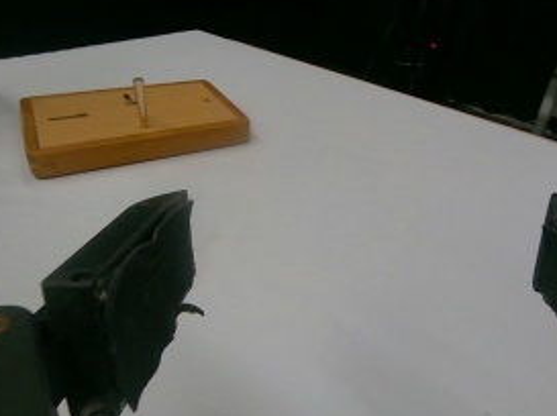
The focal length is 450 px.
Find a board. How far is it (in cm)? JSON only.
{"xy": [133, 125], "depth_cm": 36.0}
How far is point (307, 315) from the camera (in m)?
0.235
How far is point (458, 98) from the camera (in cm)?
194.0
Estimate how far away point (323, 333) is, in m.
0.225
